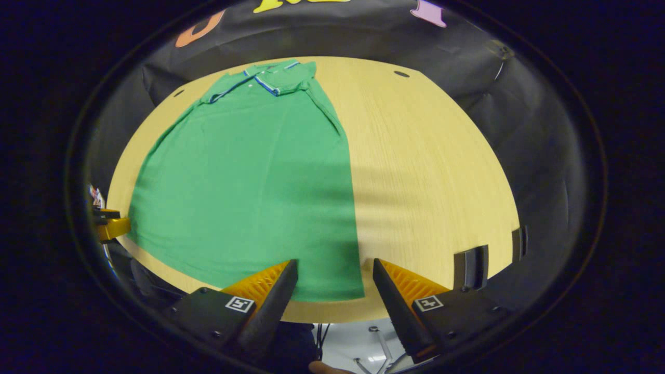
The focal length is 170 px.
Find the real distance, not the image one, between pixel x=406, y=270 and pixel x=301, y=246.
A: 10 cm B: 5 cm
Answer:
A
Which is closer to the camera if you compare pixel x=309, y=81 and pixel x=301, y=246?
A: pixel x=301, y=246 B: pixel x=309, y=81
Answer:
A
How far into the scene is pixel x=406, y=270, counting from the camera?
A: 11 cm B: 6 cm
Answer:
A
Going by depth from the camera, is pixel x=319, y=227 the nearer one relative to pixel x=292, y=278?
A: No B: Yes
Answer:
A
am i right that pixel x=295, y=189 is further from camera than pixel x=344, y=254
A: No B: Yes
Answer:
B
